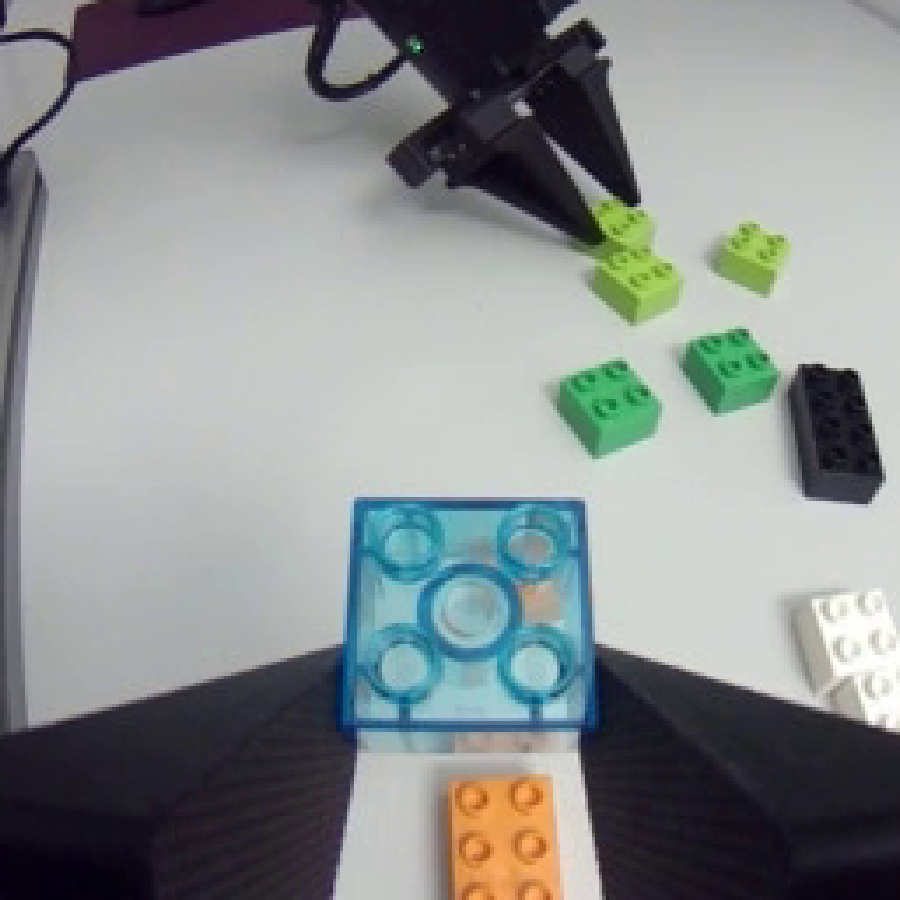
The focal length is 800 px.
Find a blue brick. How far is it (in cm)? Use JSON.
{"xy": [467, 607], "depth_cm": 10.6}
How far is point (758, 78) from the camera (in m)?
0.587
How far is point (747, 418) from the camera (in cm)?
34.6
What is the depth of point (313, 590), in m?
0.286
